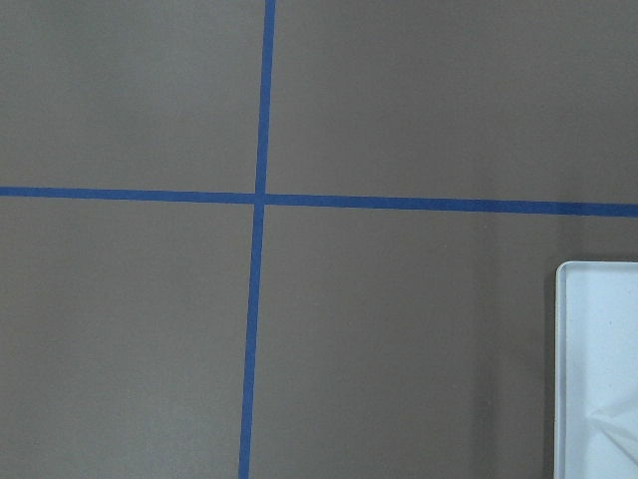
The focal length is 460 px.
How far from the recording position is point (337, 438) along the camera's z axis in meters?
0.404

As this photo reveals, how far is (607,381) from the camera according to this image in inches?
13.99

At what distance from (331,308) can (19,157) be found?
37.2cm

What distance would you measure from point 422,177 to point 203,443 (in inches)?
12.39

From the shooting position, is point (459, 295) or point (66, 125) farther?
point (66, 125)

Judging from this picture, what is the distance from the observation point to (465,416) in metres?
0.380

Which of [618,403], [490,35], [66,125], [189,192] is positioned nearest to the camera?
[618,403]

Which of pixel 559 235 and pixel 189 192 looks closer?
pixel 559 235

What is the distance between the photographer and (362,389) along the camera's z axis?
0.401 meters

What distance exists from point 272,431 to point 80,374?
208 mm

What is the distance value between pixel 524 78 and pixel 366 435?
0.326m

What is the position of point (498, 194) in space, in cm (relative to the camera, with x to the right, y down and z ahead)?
(14.7, -3.9, 38.0)

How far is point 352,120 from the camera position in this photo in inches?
16.13

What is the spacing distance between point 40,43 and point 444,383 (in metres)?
0.529

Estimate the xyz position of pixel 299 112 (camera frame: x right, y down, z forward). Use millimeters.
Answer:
(-18, -118, 421)

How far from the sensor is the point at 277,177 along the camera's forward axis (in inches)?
16.71

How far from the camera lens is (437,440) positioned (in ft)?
1.263

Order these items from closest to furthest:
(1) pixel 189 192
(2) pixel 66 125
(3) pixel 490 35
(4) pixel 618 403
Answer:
(4) pixel 618 403 → (3) pixel 490 35 → (1) pixel 189 192 → (2) pixel 66 125

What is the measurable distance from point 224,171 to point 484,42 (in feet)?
0.830

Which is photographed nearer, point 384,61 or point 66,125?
point 384,61

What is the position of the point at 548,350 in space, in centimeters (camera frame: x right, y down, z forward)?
(18.2, 8.6, 36.7)

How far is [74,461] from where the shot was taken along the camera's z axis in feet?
1.528

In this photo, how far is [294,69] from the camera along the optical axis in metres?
0.424
